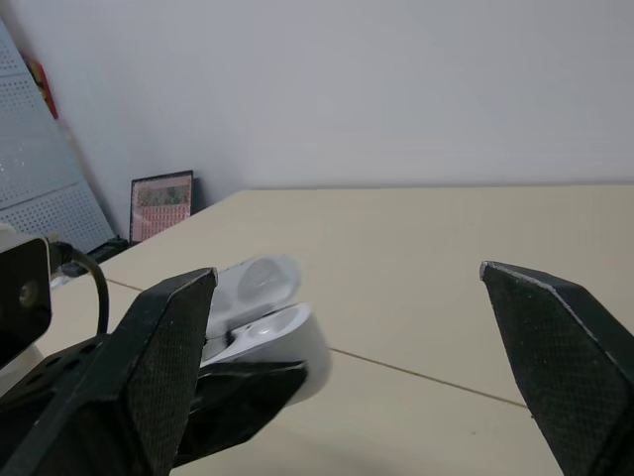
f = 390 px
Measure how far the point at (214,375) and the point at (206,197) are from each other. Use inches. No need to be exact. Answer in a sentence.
The Euclidean distance from the point at (214,375) to the point at (206,197) measures 38 inches.
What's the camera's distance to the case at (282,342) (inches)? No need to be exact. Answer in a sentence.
The camera sees the case at (282,342) at a depth of 5 inches.
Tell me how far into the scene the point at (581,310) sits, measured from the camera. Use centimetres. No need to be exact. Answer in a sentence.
The depth of the point at (581,310) is 7 centimetres.
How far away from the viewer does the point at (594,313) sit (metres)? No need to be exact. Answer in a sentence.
From the viewpoint of this photo, the point at (594,313) is 0.07 metres away.
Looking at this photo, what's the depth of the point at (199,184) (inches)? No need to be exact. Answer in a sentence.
From the lens, the point at (199,184) is about 40 inches away.
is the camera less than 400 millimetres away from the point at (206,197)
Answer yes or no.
No
